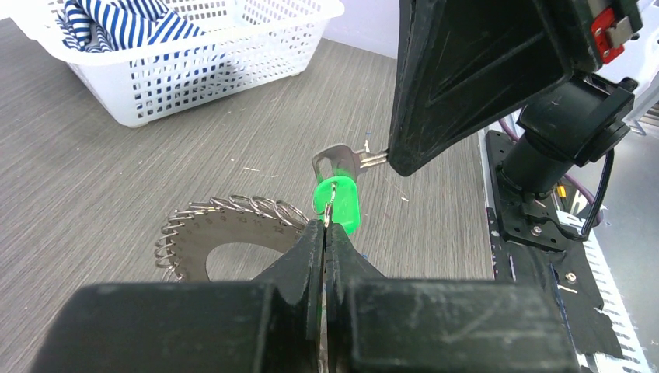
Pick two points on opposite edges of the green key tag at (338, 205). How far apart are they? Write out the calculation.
Real size ~ 2.1 cm
Edges: (316, 208), (358, 203)
Size in pixels = sqrt((358 - 316)**2 + (208 - 203)**2) = 42 px
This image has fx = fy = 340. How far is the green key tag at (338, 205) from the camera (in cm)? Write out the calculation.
Distance from the camera = focal length * real size / size in pixels = 340 * 2.1 / 42 = 17.0 cm
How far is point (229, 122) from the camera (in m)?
0.41
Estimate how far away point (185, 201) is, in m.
0.32
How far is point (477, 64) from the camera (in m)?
0.14
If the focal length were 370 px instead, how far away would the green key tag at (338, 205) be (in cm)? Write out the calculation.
Distance from the camera = focal length * real size / size in pixels = 370 * 2.1 / 42 = 18.5 cm
